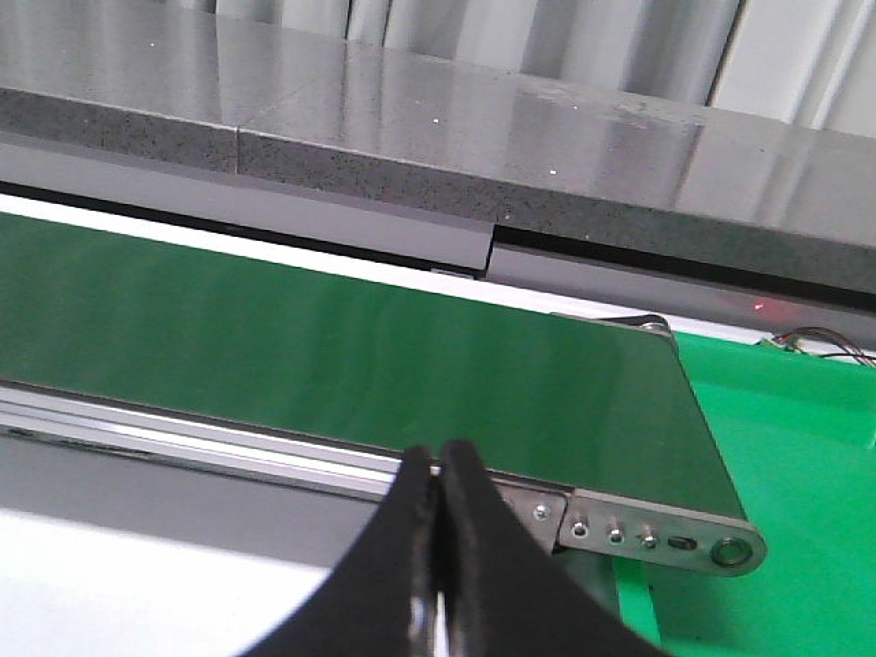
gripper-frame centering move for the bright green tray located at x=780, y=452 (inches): 8.7 to the right, 6.7 down
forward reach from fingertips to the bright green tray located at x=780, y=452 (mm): 288
